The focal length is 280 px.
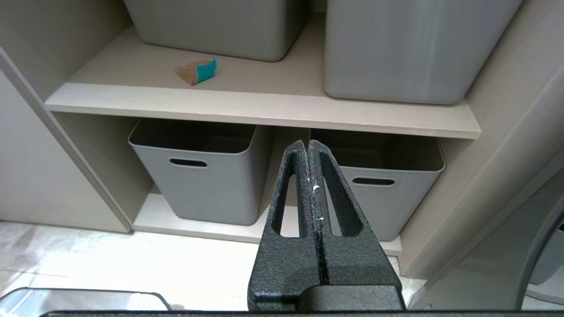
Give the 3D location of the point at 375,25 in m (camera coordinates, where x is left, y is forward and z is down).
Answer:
(-0.125, 0.373, -0.179)

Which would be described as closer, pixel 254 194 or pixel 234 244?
pixel 254 194

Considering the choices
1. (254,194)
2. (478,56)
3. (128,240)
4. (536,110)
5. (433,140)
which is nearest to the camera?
(536,110)

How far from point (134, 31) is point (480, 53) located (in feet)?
2.305

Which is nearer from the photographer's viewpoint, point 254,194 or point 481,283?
point 481,283

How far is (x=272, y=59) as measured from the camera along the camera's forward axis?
558mm

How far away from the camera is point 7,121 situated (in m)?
0.491

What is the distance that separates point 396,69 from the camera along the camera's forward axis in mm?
418

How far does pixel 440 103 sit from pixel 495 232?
9.84 inches

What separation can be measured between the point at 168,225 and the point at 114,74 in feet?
1.378

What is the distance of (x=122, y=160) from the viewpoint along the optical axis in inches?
27.37

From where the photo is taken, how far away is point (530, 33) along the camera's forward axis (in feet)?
1.139

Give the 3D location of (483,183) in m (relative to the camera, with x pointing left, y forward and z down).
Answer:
(-0.328, 0.451, 0.040)

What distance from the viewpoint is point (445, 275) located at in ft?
2.117

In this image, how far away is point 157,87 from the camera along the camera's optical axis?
509mm

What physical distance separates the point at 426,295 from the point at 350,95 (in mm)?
546

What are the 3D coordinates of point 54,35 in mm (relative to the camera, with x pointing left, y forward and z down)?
(395, 485, -216)

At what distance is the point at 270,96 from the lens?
1.606 ft

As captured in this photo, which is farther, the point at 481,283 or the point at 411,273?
the point at 411,273

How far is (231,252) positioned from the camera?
0.767 m

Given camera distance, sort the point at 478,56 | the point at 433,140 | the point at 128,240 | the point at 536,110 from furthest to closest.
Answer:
the point at 128,240 > the point at 433,140 > the point at 478,56 > the point at 536,110

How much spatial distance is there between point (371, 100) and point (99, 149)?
1.877 feet

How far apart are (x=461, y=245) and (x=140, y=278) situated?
75.9 cm
